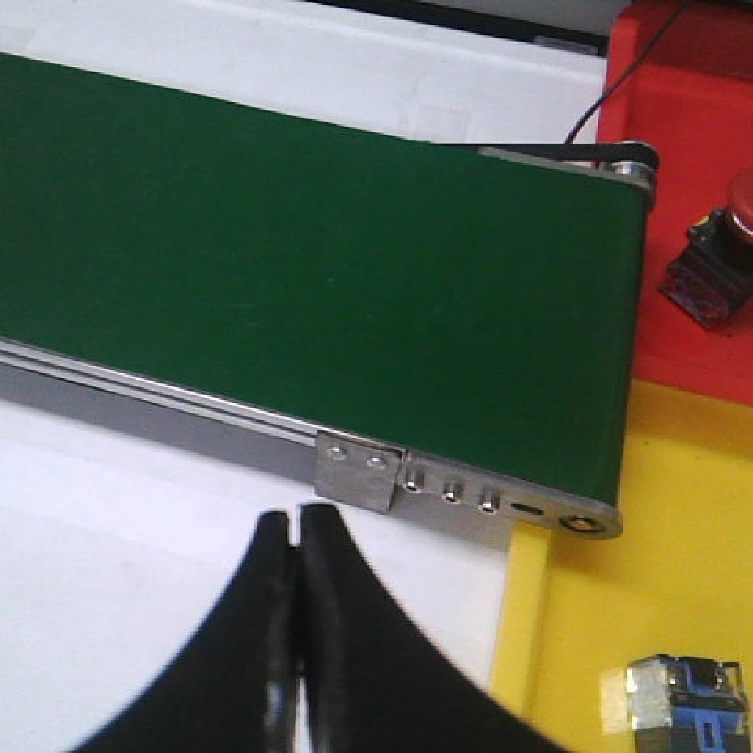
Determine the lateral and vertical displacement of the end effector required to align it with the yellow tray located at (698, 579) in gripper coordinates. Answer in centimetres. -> To line the gripper up with the yellow tray located at (698, 579) in its own frame, it should move 16.8 centimetres to the right and 12.9 centimetres down.
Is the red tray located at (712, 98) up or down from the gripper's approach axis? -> For pointing at the red tray located at (712, 98), the required vertical shift in the gripper frame is up.
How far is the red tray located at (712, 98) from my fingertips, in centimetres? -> Approximately 44.7 centimetres.
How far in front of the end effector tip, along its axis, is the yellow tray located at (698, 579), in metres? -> The yellow tray located at (698, 579) is 0.171 metres ahead.
